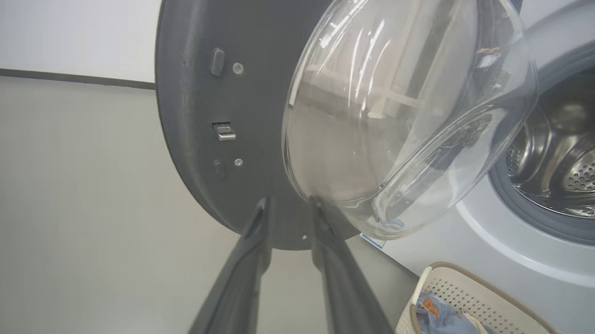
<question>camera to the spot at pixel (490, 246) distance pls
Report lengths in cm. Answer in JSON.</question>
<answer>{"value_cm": 47.5}</answer>
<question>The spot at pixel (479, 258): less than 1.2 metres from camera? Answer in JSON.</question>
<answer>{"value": true}</answer>
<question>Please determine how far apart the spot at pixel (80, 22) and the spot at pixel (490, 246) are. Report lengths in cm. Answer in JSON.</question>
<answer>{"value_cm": 137.5}</answer>
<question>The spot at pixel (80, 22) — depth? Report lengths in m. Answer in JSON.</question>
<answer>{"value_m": 0.774}</answer>
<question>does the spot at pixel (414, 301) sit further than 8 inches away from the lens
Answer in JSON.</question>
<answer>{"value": true}</answer>
